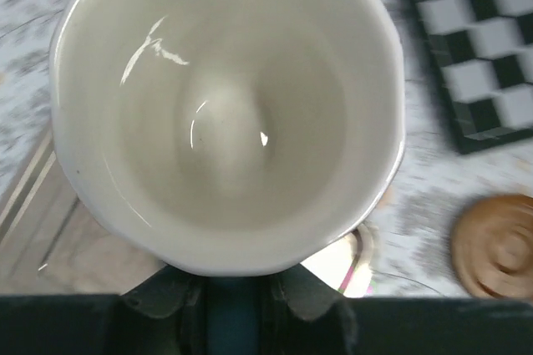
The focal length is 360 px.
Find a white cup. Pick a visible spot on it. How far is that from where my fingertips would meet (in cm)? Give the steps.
Where the fingertips would meet: at (239, 235), depth ≈ 14.9 cm
White cup: at (229, 131), depth ≈ 11.4 cm
Forward = object depth - fingertip depth = 11.4 - 14.9 = -3.5 cm
Right of the fingertips ≈ -0.3 cm
Down from the fingertips ≈ -3.7 cm
Total distance = √(forward² + right² + down²) = √((-3.5)² + (-0.3)² + (-3.7)²) = 5.1 cm
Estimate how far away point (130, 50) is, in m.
0.095
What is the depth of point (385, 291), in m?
0.336
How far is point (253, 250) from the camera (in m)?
0.089
